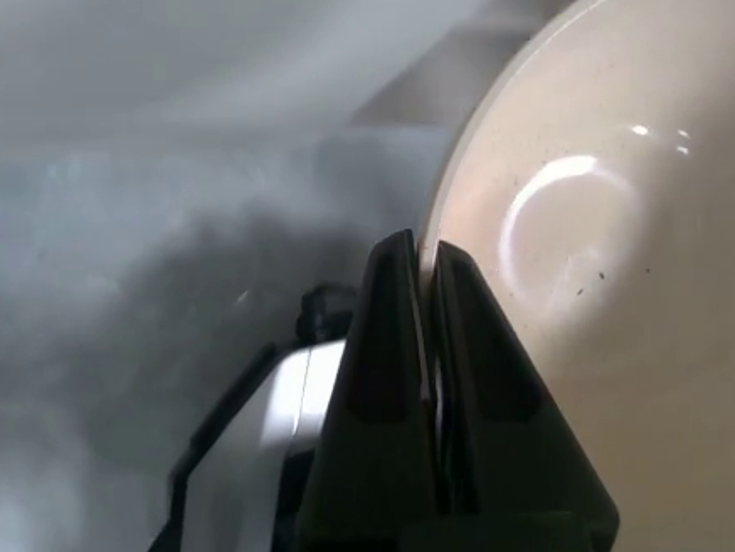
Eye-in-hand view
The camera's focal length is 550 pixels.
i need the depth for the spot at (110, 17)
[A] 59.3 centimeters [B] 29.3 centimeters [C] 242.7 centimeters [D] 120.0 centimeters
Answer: [B] 29.3 centimeters
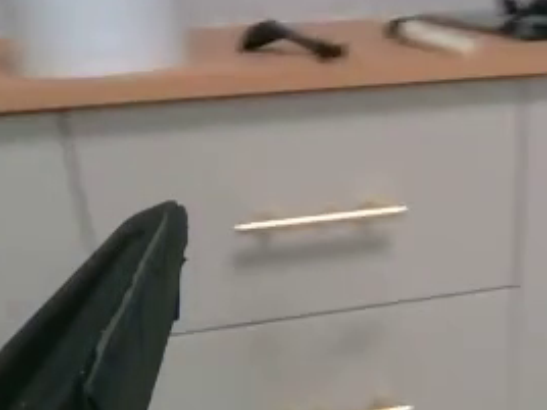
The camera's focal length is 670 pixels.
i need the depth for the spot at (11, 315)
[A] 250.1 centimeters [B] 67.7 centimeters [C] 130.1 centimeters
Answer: [B] 67.7 centimeters
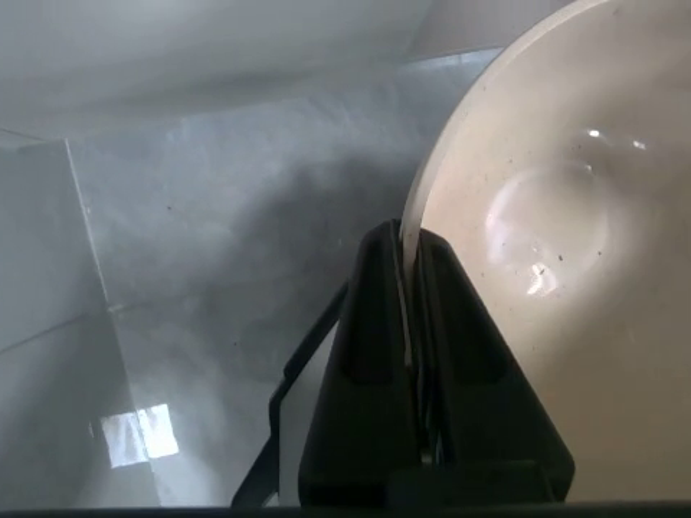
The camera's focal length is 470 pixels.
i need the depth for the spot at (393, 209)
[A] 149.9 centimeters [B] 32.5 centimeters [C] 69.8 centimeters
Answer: [C] 69.8 centimeters
